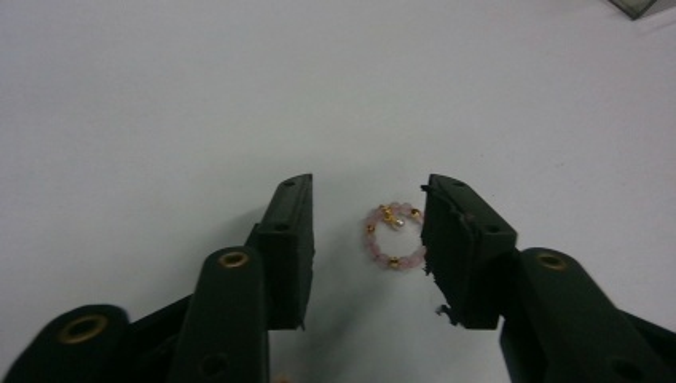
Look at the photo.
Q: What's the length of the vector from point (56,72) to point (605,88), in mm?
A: 268 mm
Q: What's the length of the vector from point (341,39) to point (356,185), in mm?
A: 91 mm
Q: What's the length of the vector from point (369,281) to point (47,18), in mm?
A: 190 mm
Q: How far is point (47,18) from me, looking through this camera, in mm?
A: 161 mm
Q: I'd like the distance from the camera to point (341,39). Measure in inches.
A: 7.1 in
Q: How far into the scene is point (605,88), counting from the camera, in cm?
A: 18.6 cm
